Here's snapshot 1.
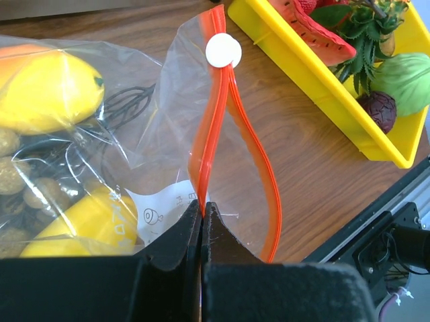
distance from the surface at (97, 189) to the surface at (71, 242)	4.4cm.
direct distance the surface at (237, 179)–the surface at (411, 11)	40.4cm.
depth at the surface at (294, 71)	34.5cm.
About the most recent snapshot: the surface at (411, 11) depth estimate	42.0cm.
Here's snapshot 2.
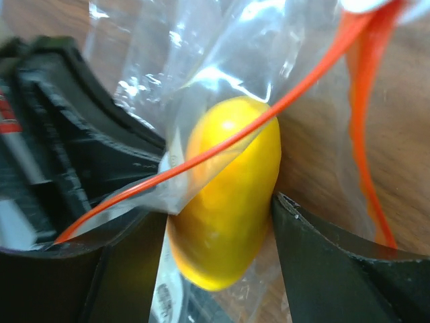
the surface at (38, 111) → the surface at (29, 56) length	2.5cm.
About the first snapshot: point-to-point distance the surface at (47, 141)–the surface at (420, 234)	52.3cm.
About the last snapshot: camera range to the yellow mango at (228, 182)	12.3cm.
